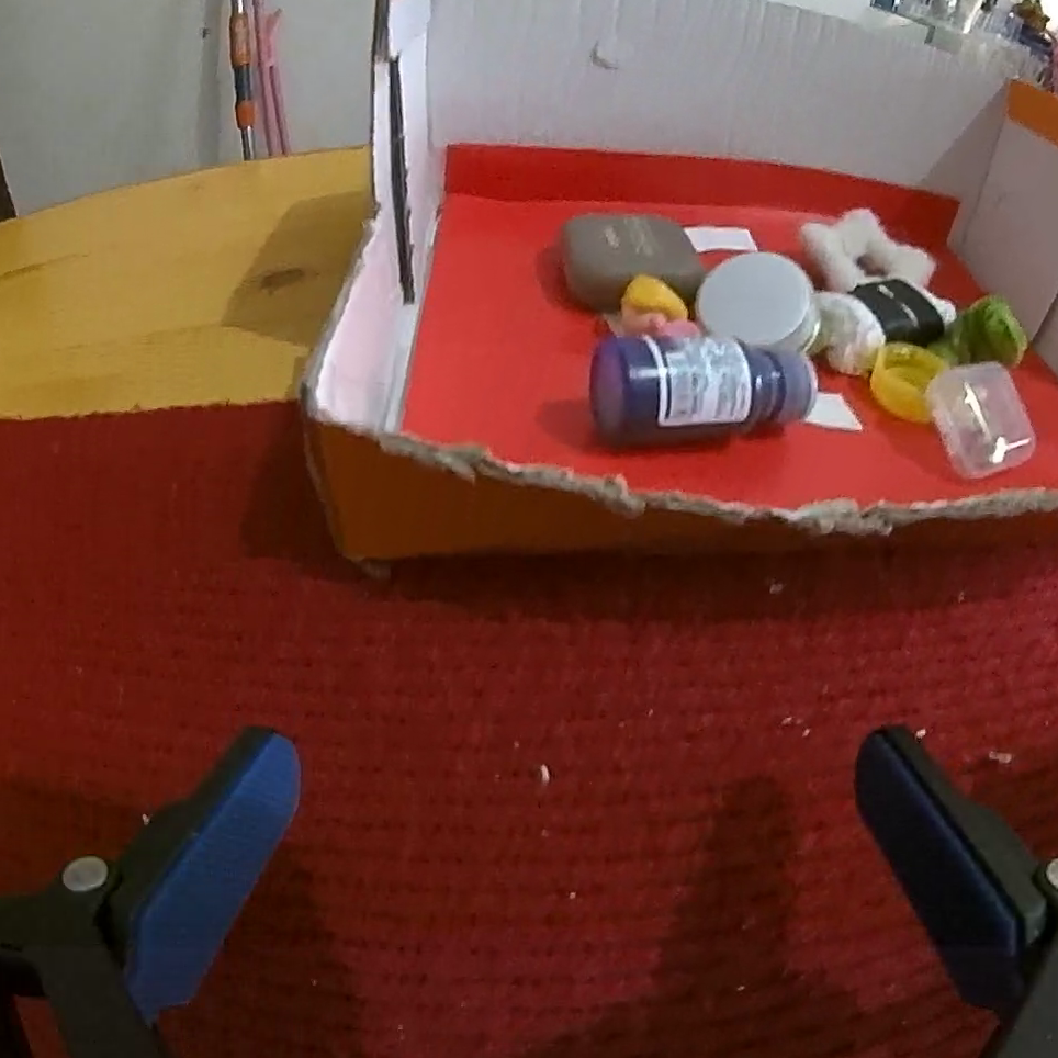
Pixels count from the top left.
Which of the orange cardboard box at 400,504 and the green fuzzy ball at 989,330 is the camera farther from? The green fuzzy ball sits farther back.
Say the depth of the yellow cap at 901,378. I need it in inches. Estimated at 8.0 inches.
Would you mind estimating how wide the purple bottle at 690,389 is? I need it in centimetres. Around 2.7 centimetres across.
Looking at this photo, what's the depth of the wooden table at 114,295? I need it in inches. It's roughly 9.2 inches from the lens.
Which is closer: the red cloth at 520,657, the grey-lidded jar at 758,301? The red cloth sits closer.
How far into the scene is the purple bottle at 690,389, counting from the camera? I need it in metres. Roughly 0.155 metres from the viewpoint.
